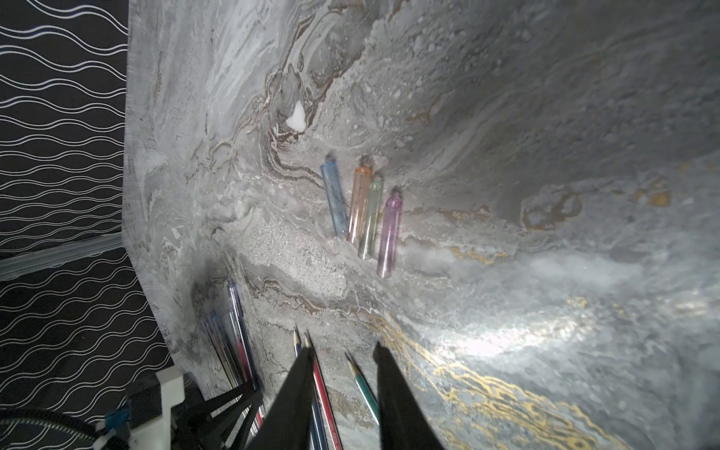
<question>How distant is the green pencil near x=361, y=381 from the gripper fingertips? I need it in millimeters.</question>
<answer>The gap from the gripper tips to the green pencil near x=361, y=381 is around 132 millimeters.</answer>
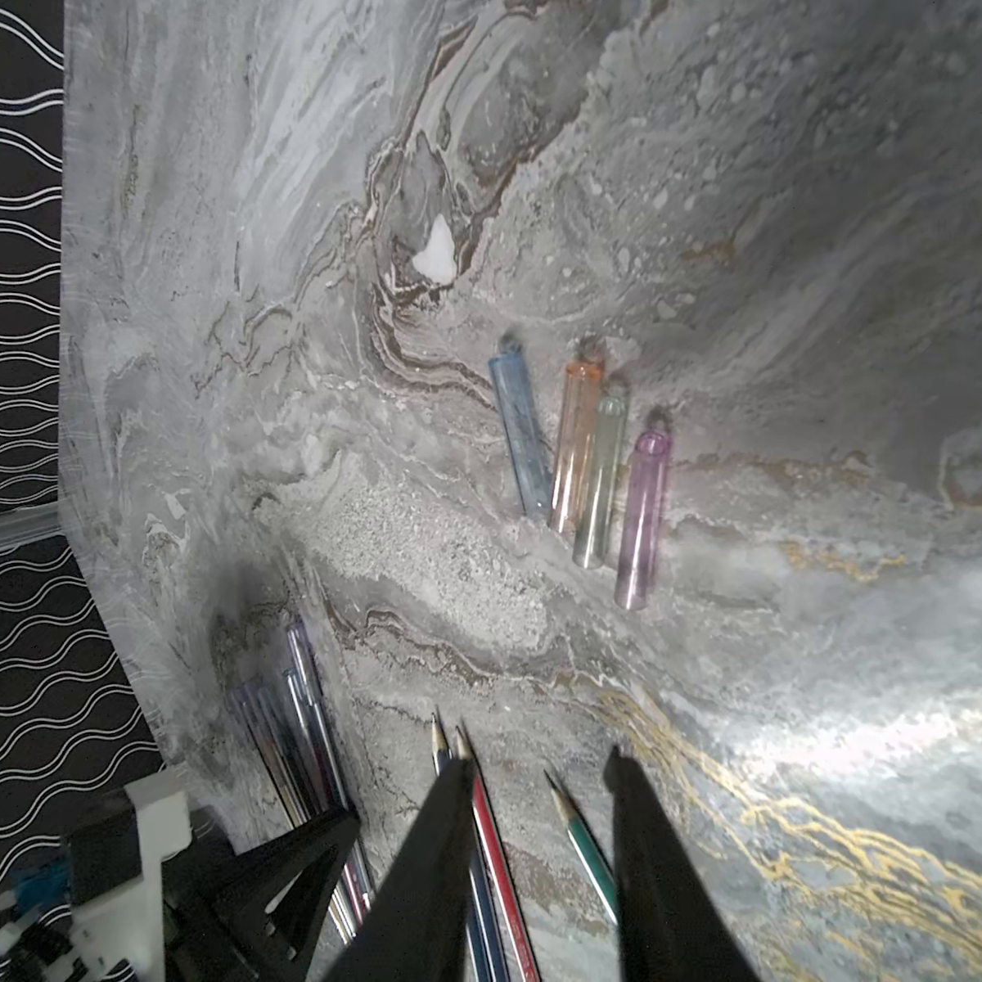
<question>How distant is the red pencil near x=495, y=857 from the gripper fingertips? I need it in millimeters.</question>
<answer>The gap from the gripper tips to the red pencil near x=495, y=857 is around 190 millimeters.</answer>
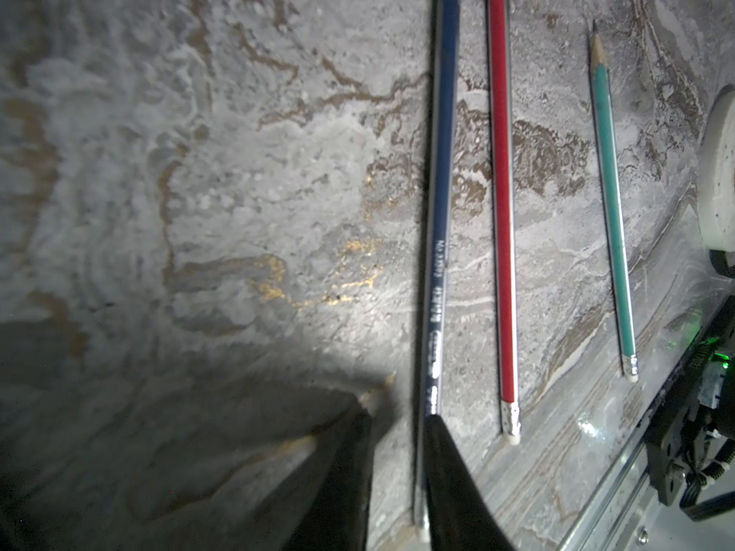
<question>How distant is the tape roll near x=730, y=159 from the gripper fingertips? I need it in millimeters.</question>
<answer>The gap from the gripper tips to the tape roll near x=730, y=159 is around 310 millimeters.</answer>
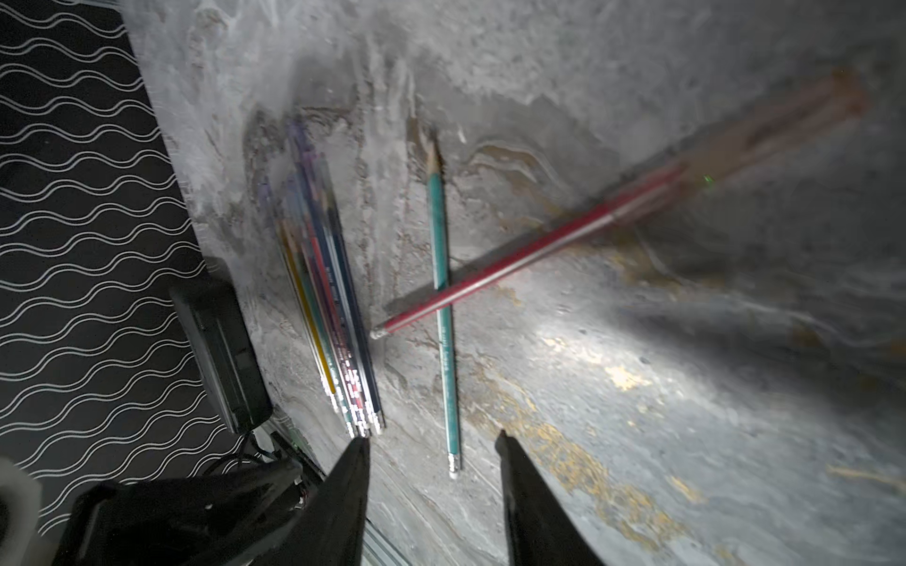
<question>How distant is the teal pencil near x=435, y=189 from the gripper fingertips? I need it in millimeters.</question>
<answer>The gap from the gripper tips to the teal pencil near x=435, y=189 is around 103 millimeters.</answer>
